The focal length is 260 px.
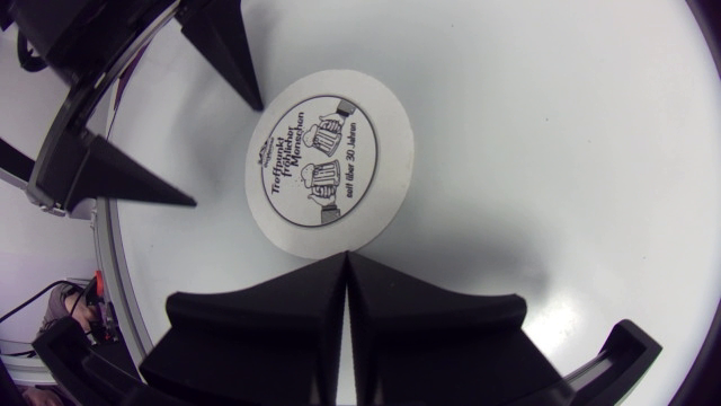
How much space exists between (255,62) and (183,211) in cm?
13.3

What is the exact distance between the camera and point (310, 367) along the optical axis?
1.62 inches

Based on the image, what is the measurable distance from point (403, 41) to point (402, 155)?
0.212 feet

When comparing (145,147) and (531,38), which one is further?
(145,147)

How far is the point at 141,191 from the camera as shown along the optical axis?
10.2cm

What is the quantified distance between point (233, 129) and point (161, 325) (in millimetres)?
230

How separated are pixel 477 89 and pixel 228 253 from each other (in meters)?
0.171

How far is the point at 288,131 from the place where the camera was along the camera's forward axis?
0.462ft

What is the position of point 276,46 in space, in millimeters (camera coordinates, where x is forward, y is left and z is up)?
(158, 54, 103)

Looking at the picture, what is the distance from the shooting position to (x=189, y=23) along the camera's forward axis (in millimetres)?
96

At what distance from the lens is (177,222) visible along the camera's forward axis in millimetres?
184

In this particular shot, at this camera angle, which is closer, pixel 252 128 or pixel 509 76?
pixel 509 76

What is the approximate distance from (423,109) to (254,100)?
99 mm

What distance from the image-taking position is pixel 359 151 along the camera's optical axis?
12.1 cm

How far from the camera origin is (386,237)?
11.1 centimetres

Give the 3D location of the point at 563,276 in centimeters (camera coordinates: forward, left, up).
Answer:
(7.6, -9.0, -3.7)

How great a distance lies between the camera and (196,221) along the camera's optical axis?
170 mm

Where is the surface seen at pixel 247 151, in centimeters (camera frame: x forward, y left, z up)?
(15.3, 6.6, 2.4)

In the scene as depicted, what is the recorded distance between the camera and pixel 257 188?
145mm

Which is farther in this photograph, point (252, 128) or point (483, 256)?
point (252, 128)

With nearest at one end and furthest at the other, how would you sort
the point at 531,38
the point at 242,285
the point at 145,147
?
1. the point at 531,38
2. the point at 242,285
3. the point at 145,147

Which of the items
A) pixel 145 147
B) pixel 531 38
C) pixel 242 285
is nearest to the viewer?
pixel 531 38

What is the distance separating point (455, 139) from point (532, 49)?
6.8cm
